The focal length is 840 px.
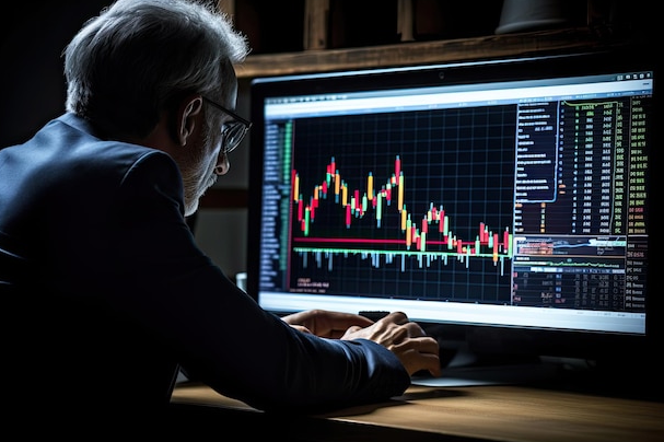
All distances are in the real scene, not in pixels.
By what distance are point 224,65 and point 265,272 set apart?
461 mm

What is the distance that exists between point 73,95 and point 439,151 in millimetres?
593

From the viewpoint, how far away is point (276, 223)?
5.04 ft

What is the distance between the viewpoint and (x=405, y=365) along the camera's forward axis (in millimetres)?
1236

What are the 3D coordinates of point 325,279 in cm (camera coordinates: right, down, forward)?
(-1, 10, 150)

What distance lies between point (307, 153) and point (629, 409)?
693 millimetres

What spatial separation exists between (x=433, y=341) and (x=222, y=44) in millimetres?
541

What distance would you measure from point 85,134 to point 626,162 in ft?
2.53

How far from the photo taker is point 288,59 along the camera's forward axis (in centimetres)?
159

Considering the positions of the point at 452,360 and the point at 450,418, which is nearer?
the point at 450,418

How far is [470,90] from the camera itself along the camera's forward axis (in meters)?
1.38

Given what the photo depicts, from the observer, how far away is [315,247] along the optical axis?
1506 mm

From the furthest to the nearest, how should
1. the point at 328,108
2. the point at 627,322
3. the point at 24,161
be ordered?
the point at 328,108 → the point at 627,322 → the point at 24,161

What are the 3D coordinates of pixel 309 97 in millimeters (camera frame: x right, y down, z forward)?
(-41, -220, 1506)

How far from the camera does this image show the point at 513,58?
1.44 metres

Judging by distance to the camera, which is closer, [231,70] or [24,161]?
[24,161]

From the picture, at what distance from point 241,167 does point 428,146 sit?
0.80m

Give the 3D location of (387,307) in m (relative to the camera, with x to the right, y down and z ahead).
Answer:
(0.10, 0.15, 1.44)

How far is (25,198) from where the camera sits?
37.7 inches

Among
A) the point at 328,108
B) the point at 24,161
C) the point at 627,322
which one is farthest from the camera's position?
the point at 328,108

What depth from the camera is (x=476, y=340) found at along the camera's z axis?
136 cm

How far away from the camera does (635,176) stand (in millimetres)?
1242

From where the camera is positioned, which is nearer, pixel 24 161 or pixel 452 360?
pixel 24 161
